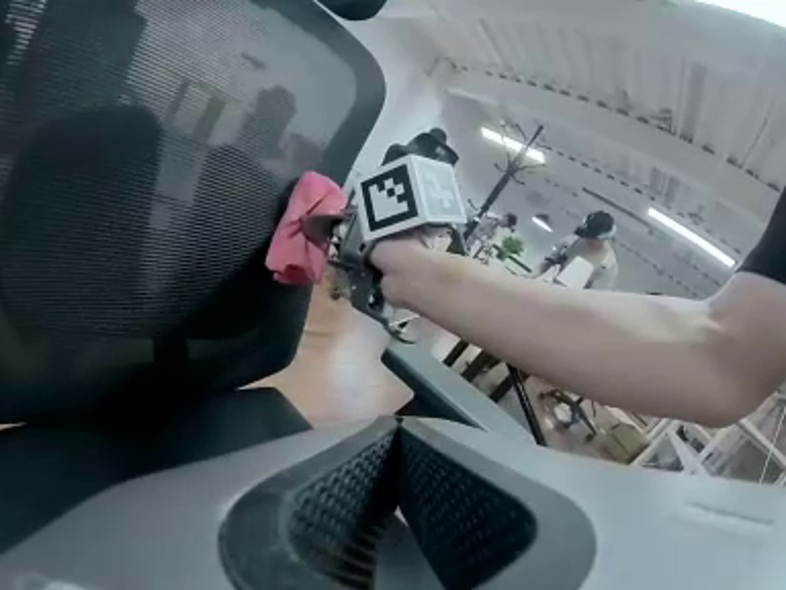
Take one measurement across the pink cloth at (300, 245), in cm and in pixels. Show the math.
Real size ≈ 14.4 cm
Edge pixels: (287, 283), (325, 177)
Apparent size = √((325 − 287)² + (283 − 177)²) = 113 px
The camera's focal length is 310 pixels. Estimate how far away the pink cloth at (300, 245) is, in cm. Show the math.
Distance from the camera = focal length × real size / apparent size = 310 × 14.4 / 113 = 39.5 cm
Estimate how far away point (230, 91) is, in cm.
27.8
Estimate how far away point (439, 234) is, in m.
0.298
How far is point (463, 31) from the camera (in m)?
3.053
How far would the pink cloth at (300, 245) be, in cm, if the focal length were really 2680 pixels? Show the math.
Distance from the camera = focal length × real size / apparent size = 2680 × 14.4 / 113 = 341.5 cm
